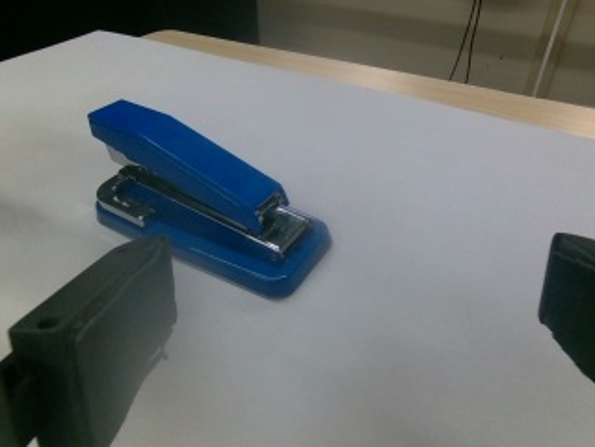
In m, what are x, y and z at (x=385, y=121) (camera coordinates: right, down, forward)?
(0.068, -0.077, 0.305)

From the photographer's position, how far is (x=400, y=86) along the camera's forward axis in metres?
0.404

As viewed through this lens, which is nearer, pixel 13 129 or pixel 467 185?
pixel 467 185

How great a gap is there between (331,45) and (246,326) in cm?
147.2

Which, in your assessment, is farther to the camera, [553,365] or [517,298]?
[517,298]

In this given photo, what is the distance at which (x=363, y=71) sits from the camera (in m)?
0.438

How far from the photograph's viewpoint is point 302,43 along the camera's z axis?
1.524m

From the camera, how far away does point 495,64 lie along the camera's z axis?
1242mm

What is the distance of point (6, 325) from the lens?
7.35 inches

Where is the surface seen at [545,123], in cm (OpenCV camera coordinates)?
(21.1, -8.5, 33.0)

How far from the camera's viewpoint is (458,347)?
6.26 inches

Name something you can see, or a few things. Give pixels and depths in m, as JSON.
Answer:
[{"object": "stapler", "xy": [207, 196], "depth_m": 0.191}]

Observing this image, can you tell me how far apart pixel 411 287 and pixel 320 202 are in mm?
78

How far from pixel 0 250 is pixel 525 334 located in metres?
0.263

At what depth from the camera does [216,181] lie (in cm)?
18.6

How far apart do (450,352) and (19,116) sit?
1.253 feet

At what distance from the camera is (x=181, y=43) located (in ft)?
1.786

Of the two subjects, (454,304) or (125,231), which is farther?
(125,231)
